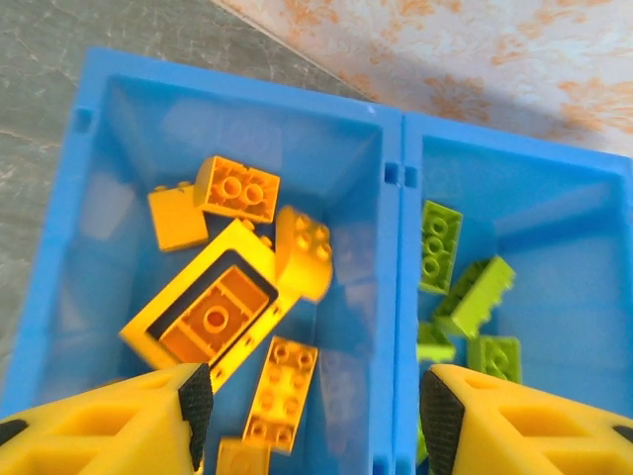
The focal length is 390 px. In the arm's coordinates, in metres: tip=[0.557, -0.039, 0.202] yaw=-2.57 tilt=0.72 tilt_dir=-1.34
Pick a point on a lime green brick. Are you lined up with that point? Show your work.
Lime green brick: pixel (440, 222)
Going straight down, the gripper lands at: (250, 350)
Gap right in the picture: about 0.141 m
Gap up in the picture: about 0.089 m
Picture right, in the arm's axes = (cos(yaw), sin(yaw)) = (cos(-2.57), sin(-2.57)) = (-0.841, -0.541)
Picture up, in the arm's axes = (-sin(yaw), cos(yaw)) = (0.541, -0.841)
Move = gap right * picture right + gap up * picture up = 0.141 * (-0.841, -0.541) + 0.089 * (0.541, -0.841) = (-0.070, -0.151) m
New position = tip + move = (0.557, -0.039) + (-0.070, -0.151) = (0.487, -0.190) m
Length of the move = sqrt((-0.070)^2 + (-0.151)^2) = 0.166 m
Lined up (within 0.02 m)? 0.166 >= 0.02, so no
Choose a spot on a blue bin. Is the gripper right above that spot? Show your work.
Blue bin: pixel (148, 118)
Going straight down, the gripper lands at: (250, 350)
Gap right in the picture: about -0.061 m
Gap up in the picture: about 0.122 m
Picture right, in the arm's axes = (cos(yaw), sin(yaw)) = (cos(-2.57), sin(-2.57)) = (-0.841, -0.541)
Picture up, in the arm's axes = (-sin(yaw), cos(yaw)) = (0.541, -0.841)
Move = gap right * picture right + gap up * picture up = -0.061 * (-0.841, -0.541) + 0.122 * (0.541, -0.841) = (0.117, -0.070) m
New position = tip + move = (0.557, -0.039) + (0.117, -0.070) = (0.674, -0.109) m
Length of the move = sqrt(0.117^2 + (-0.070)^2) = 0.136 m
Lined up (within 0.02 m)? 0.136 >= 0.02, so no
